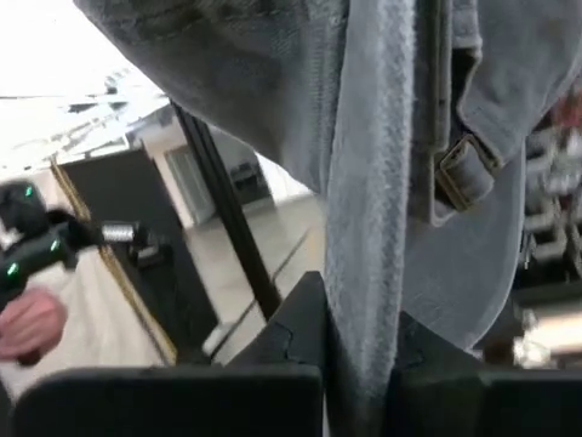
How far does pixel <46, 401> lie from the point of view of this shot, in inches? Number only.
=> 1.4
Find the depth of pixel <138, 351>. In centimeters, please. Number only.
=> 239.3
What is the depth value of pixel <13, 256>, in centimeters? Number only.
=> 50.6
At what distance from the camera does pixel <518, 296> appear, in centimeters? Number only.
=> 212.0
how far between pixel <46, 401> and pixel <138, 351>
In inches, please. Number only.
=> 104.7
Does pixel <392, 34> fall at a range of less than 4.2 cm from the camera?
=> no
